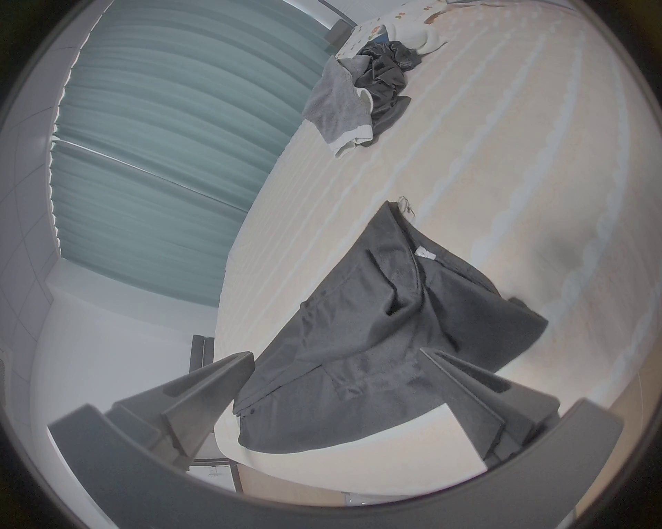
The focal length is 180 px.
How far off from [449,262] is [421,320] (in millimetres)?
57

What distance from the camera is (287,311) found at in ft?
1.127

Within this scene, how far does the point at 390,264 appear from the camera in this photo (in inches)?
7.55

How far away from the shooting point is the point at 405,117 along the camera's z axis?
238 mm

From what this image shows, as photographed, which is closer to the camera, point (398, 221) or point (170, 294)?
point (398, 221)

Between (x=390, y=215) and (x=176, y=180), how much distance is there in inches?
66.80

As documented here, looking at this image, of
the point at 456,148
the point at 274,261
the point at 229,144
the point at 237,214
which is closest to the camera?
the point at 456,148

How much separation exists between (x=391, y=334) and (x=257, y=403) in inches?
14.51

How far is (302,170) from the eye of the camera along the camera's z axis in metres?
0.550

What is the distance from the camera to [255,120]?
998mm

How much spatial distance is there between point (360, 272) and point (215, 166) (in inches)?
60.05

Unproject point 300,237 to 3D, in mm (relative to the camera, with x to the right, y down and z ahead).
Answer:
(-68, -61, 395)

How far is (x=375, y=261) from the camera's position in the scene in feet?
0.684

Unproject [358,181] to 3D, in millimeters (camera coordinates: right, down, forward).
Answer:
(48, -143, 288)

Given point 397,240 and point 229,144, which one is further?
point 229,144

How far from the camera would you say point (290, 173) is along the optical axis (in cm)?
67.1

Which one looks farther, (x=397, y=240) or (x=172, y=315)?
(x=172, y=315)

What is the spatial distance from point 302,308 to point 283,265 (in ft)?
0.533

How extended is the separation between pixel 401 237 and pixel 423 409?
6.52 inches

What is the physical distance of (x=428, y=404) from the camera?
0.360 ft

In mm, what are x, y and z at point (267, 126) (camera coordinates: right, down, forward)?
(-462, -1013, 1060)

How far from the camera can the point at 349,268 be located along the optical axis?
23.7 centimetres

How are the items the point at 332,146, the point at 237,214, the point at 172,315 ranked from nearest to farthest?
the point at 332,146 < the point at 237,214 < the point at 172,315
